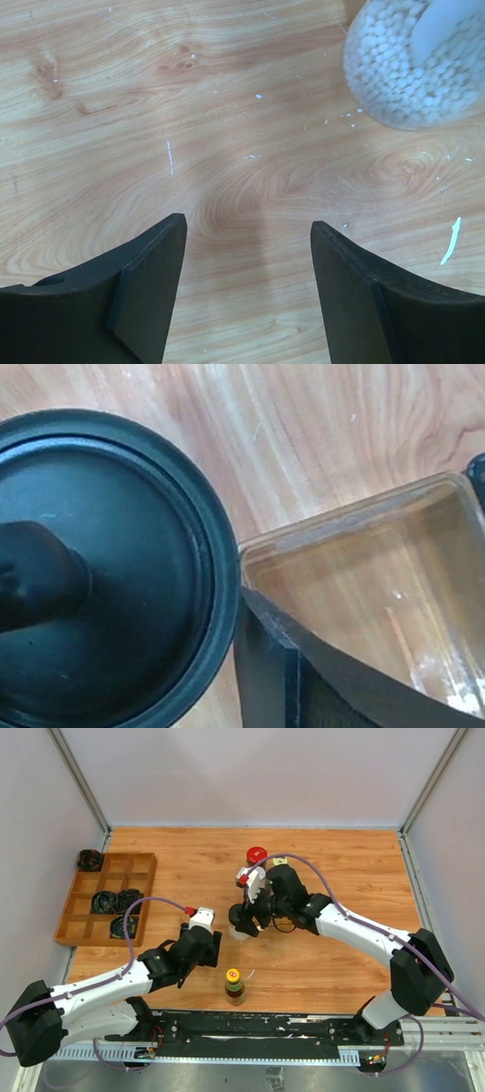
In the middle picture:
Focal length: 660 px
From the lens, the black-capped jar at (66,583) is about 8.9 cm away.
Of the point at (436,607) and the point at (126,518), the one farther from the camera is the point at (436,607).
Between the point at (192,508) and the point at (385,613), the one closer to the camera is the point at (192,508).
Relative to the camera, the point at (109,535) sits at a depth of 10.8 cm.
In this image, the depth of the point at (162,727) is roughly 11.1 cm.
